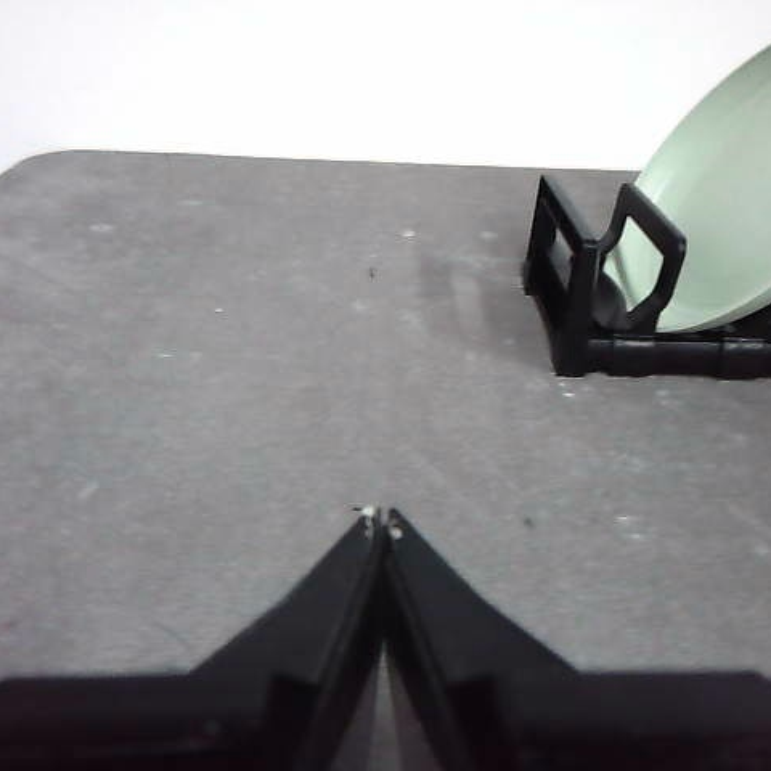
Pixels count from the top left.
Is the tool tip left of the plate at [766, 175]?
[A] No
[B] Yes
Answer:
B
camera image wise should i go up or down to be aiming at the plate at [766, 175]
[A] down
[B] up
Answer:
B
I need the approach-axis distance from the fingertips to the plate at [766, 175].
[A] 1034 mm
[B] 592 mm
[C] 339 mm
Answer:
C
